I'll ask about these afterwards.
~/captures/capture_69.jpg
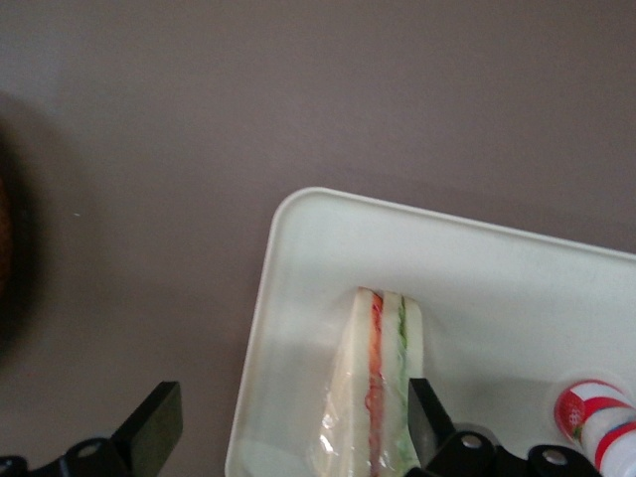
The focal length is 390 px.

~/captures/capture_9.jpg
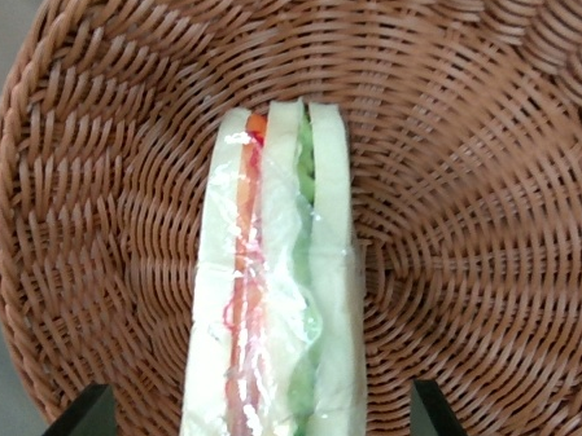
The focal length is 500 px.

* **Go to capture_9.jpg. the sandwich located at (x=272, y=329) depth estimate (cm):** 15.1
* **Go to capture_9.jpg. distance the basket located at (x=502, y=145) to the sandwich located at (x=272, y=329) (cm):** 11.6
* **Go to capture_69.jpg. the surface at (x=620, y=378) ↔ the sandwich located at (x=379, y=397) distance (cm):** 18.0
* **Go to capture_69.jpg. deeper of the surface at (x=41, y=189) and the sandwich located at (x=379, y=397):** surface at (x=41, y=189)
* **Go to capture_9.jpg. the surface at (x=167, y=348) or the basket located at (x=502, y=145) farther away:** surface at (x=167, y=348)
